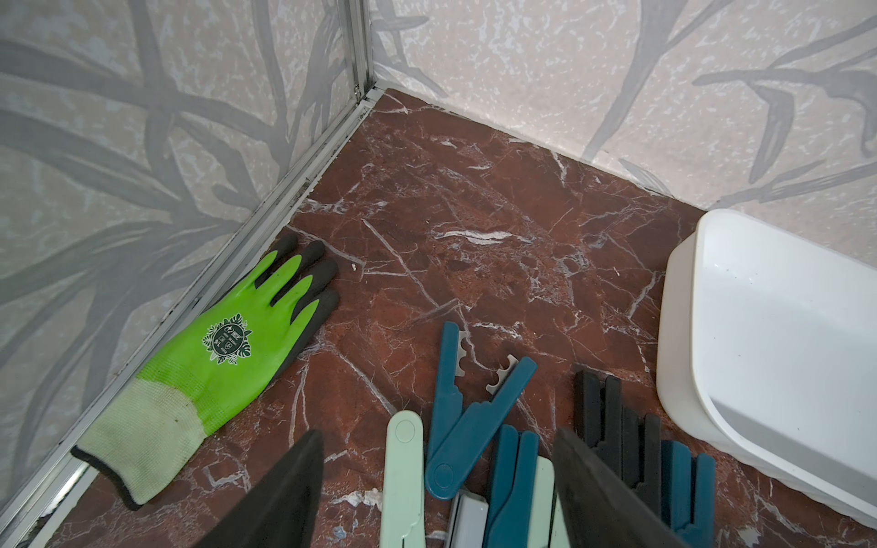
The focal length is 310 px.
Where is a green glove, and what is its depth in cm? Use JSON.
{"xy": [217, 364], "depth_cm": 27.8}
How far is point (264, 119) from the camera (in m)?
0.382
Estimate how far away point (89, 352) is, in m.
0.292
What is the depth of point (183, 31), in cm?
26.8
